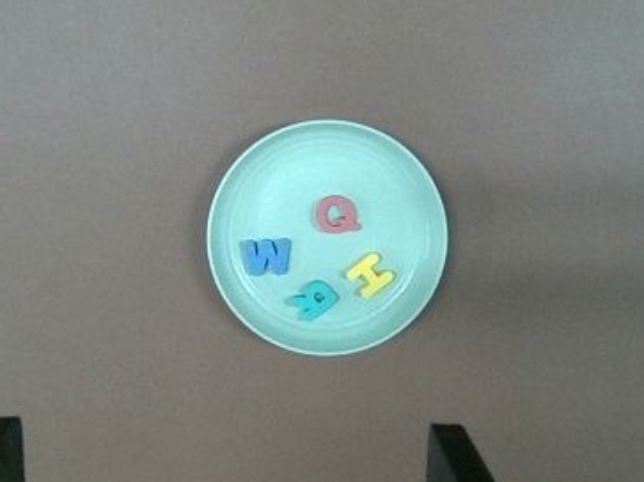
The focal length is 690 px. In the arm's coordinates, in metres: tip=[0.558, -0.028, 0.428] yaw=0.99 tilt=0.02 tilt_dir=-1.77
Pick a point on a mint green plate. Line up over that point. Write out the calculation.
Mint green plate: at (270, 195)
Where the gripper would land: (269, 222)
Error right in the picture ≈ 0.000 m
Error up in the picture ≈ 0.023 m
Picture right, in the arm's axes = (cos(yaw), sin(yaw)) = (cos(0.99), sin(0.99)) = (0.549, 0.836)
Picture up, in the arm's axes = (-sin(yaw), cos(yaw)) = (-0.836, 0.549)
Move = error right × picture right + error up × picture up = 0.000 × (0.549, 0.836) + 0.023 × (-0.836, 0.549) = (-0.019, 0.013) m
New position = tip + move = (0.558, -0.028) + (-0.019, 0.013) = (0.539, -0.015) m
Length of the move = √((-0.019)² + 0.013²) = 0.023 m
Already lined up (within 0.02 m)? 0.023 ≥ 0.02, so no
